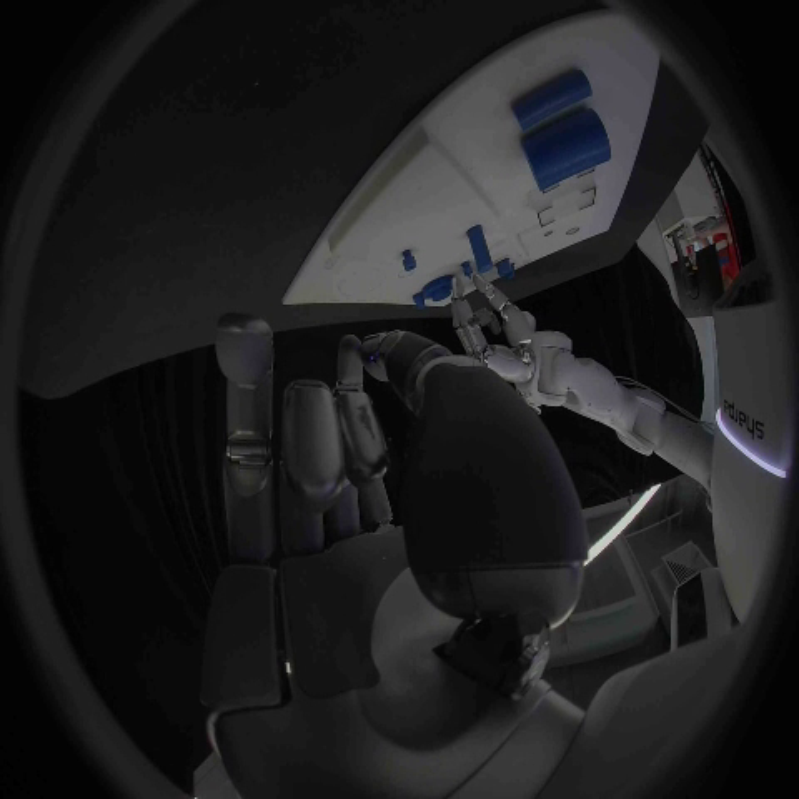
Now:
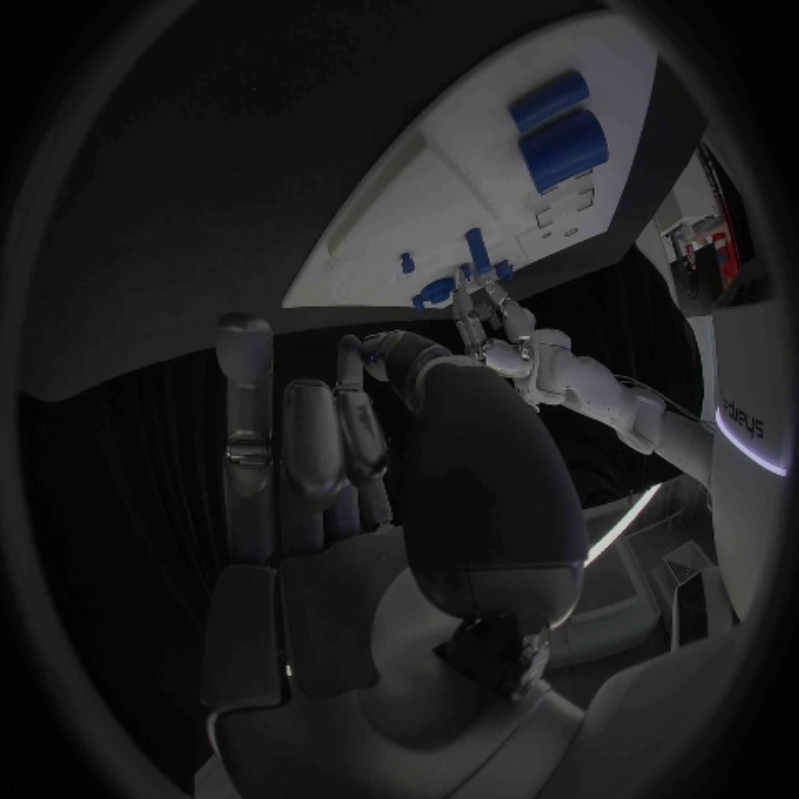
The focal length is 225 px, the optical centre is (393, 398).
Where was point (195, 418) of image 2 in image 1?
[195, 416]
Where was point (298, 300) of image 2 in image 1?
[299, 297]
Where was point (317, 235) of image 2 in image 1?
[318, 231]
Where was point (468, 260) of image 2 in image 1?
[469, 258]
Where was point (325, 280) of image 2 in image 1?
[326, 277]
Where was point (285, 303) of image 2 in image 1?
[285, 300]
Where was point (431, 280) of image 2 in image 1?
[433, 277]
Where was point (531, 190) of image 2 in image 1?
[533, 188]
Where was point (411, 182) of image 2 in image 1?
[414, 178]
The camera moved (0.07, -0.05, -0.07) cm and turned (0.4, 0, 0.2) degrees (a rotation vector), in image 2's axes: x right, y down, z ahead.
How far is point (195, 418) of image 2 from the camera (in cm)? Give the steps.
In image 1: (195, 416)
Lens distortion: too large to triangulate
Depth ≈ 71.4 cm
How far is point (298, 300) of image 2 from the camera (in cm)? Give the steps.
In image 1: (299, 297)
Lens distortion: too large to triangulate
Depth ≈ 23.8 cm
